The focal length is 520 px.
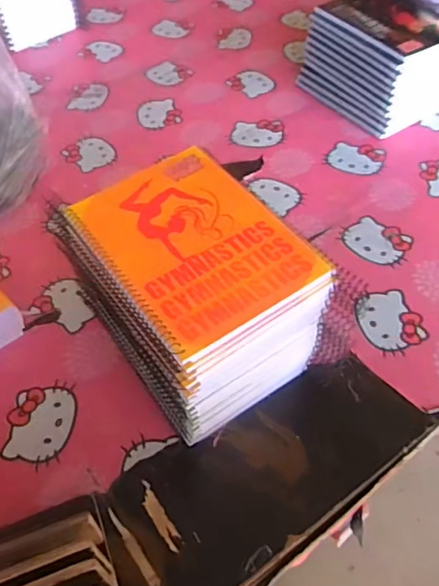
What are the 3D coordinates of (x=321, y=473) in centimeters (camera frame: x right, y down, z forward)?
(9.9, 17.7, 51.2)

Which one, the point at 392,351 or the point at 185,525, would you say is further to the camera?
the point at 392,351

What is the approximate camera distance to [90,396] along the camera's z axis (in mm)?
563

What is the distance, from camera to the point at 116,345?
597mm

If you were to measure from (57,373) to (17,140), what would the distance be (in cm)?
34.2

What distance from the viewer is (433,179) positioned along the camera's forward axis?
0.78 meters

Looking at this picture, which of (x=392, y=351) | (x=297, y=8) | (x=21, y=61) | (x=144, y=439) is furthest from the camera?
(x=297, y=8)

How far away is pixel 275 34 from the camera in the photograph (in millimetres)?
1041

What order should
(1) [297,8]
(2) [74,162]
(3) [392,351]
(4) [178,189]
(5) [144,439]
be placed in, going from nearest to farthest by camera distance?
(4) [178,189] → (5) [144,439] → (3) [392,351] → (2) [74,162] → (1) [297,8]

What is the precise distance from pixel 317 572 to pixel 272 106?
1.12m

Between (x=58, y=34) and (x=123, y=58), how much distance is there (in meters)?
0.17

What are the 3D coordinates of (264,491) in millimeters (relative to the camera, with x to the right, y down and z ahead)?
(42, 191, 501)

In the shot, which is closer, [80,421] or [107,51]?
[80,421]

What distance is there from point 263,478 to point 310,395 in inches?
4.18

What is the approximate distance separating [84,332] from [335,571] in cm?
105.5

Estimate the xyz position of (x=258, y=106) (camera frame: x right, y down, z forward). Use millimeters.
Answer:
(66, -321, 891)

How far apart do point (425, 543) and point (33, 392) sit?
112.8cm

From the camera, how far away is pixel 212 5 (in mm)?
1133

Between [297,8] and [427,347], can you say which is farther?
[297,8]

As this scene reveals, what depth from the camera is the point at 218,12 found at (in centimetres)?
111.5

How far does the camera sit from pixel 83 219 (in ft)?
1.53

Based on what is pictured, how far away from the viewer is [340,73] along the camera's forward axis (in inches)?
33.63

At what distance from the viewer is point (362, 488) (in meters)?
0.52
